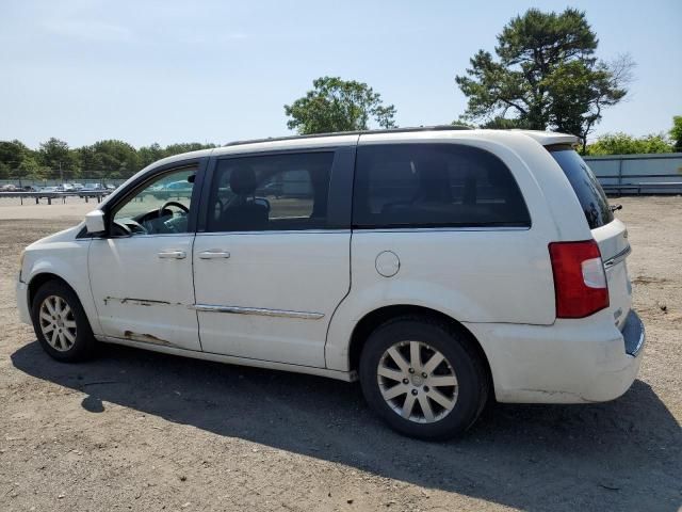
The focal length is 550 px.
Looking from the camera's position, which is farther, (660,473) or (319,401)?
(319,401)

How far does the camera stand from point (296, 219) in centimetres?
371

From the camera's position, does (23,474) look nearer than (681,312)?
Yes

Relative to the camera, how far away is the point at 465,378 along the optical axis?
316 centimetres

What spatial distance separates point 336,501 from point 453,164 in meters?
1.98

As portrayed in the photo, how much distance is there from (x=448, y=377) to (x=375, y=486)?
0.74 metres

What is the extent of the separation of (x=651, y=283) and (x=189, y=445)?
6.54 metres

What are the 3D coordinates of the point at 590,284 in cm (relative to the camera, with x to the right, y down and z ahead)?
(132, 15, 292)

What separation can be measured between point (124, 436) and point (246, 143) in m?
2.22

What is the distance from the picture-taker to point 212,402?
4.05 metres

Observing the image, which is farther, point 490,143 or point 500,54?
point 500,54

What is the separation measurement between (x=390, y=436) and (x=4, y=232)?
53.5 ft

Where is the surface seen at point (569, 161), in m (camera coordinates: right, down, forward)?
(1.40, -0.58, 3.39)

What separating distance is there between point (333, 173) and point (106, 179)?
2551 inches

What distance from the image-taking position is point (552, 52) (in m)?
53.6

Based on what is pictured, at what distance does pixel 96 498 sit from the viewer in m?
2.89

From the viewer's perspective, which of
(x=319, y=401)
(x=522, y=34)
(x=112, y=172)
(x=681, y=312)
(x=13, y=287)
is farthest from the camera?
(x=112, y=172)

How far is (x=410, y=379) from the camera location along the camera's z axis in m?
3.35

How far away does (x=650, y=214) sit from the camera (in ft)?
58.3

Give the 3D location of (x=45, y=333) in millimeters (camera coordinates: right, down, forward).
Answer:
(-2651, 693, 4961)

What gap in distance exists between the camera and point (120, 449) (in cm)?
339

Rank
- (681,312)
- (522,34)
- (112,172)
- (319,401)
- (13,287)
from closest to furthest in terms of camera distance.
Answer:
(319,401)
(681,312)
(13,287)
(522,34)
(112,172)

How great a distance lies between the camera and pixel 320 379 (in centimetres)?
447
